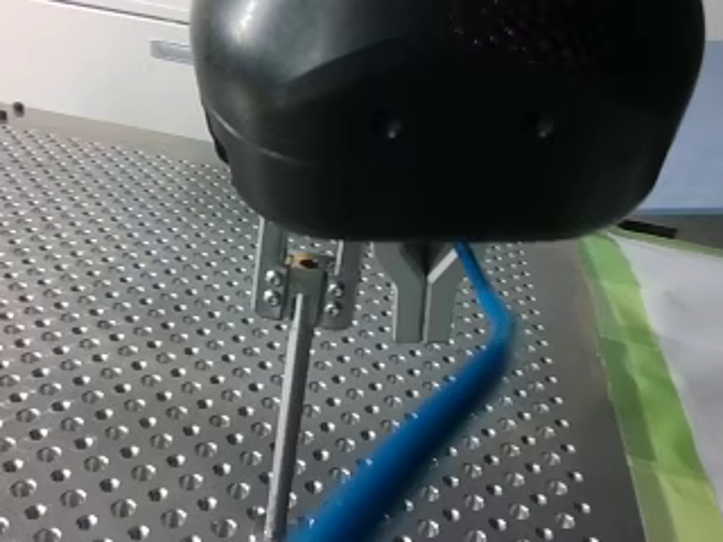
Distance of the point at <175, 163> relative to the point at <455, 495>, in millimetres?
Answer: about 422 mm
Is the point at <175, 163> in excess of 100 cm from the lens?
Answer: no
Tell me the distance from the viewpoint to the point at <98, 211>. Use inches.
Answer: about 19.7 in
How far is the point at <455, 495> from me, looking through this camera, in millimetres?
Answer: about 300 mm
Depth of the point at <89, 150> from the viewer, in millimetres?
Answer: about 607 mm
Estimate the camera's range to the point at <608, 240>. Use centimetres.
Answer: about 61.3 cm
